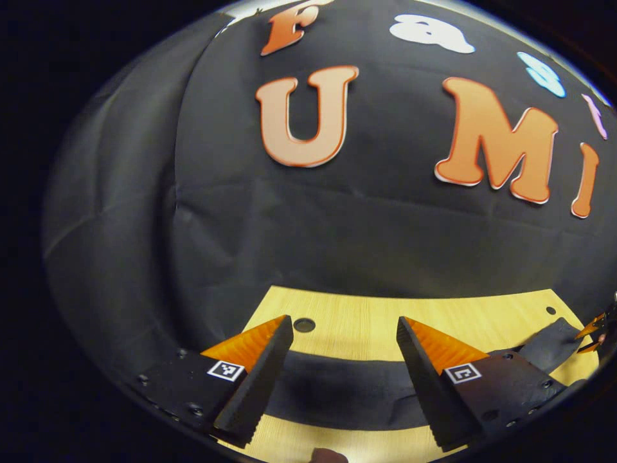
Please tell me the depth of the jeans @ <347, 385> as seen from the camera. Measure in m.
0.29 metres, roughly.
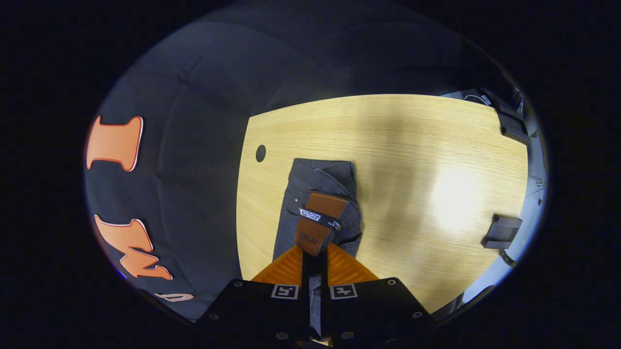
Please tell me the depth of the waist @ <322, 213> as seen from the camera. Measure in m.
0.13 metres, roughly.
